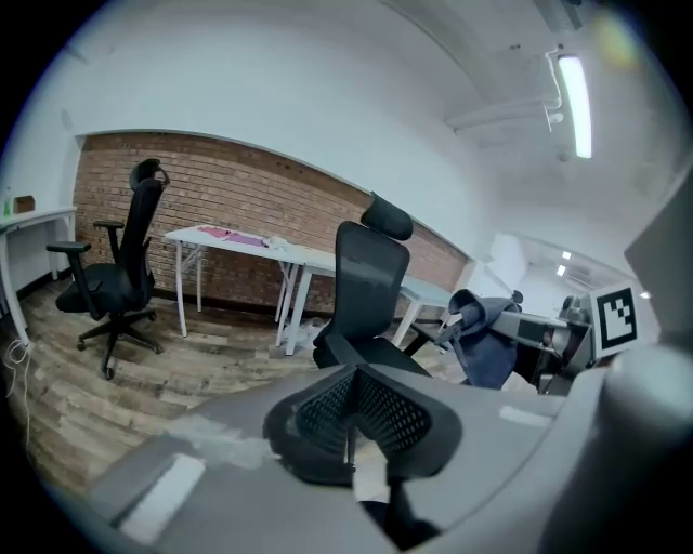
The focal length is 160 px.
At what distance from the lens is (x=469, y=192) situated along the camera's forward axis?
72.97 inches

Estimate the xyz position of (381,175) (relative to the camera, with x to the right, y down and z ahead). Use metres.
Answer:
(0.263, -1.012, 1.327)

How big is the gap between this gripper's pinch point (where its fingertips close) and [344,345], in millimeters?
413

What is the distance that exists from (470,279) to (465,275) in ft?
0.44

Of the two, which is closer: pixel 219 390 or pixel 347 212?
pixel 219 390

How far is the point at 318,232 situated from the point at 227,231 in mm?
744

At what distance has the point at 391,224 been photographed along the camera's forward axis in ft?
2.49

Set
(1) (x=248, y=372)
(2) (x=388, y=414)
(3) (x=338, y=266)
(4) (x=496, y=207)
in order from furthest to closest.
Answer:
(4) (x=496, y=207) → (1) (x=248, y=372) → (3) (x=338, y=266) → (2) (x=388, y=414)

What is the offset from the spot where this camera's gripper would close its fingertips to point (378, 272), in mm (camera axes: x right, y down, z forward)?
(114, -116, 666)

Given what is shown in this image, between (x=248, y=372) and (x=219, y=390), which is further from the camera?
(x=248, y=372)

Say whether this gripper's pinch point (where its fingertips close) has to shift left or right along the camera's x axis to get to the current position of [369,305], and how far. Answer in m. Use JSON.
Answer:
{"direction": "right", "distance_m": 0.073}

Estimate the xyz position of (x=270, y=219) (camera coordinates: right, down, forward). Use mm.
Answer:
(-682, -546, 1205)

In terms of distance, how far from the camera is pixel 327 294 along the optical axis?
1.71 meters

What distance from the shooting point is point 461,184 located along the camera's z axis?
175.0 centimetres

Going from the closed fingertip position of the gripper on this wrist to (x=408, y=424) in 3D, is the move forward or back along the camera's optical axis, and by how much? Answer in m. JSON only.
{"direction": "back", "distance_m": 0.049}

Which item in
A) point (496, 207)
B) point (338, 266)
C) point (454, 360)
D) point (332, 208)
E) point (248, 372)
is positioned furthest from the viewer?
point (496, 207)

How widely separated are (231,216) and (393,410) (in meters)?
1.53

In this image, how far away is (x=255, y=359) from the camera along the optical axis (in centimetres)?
97.3

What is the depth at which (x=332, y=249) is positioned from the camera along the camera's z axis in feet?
5.06

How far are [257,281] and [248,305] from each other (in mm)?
258

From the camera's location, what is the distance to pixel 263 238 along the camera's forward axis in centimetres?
109.5

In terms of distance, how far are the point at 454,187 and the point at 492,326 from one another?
2322mm

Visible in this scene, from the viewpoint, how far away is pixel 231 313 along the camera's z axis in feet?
4.21

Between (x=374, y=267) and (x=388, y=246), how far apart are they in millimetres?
147

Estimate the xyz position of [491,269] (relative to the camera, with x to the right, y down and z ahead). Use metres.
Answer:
(2.934, -0.329, 2.863)

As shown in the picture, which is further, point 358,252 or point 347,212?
point 347,212

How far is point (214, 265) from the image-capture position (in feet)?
3.74
